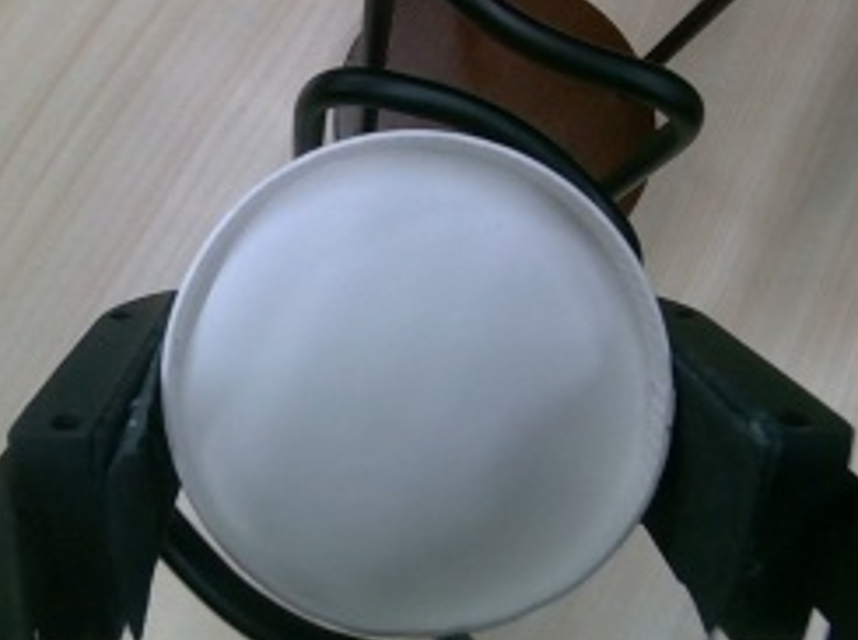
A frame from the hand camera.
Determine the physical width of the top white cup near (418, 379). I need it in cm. 5.4 cm
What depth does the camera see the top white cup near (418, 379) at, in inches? 3.2 in
